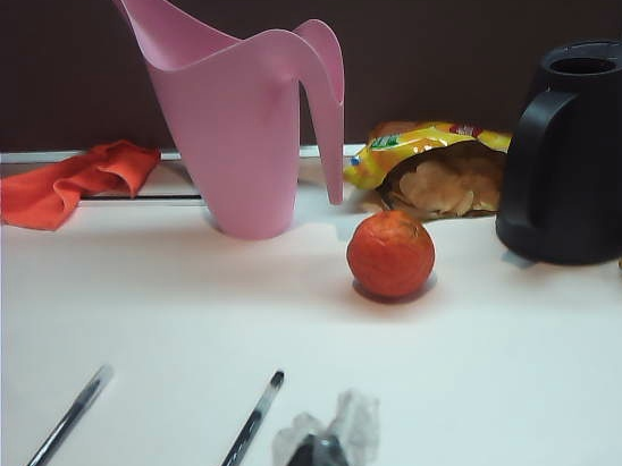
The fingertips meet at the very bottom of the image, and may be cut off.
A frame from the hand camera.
> Is the black kettle at (573, 201) sitting left or right of the fingertips?
right
> Approach-axis distance from fingertips to the pen at (104, 373), please. Use centimeters. No need to be exact. Digits only.
22
> Depth to the black kettle at (573, 201), please. Use centimeters. No need to be exact. Digits only.
44
> Does reaching the pen at (104, 373) mean moving the hand left or right?
left
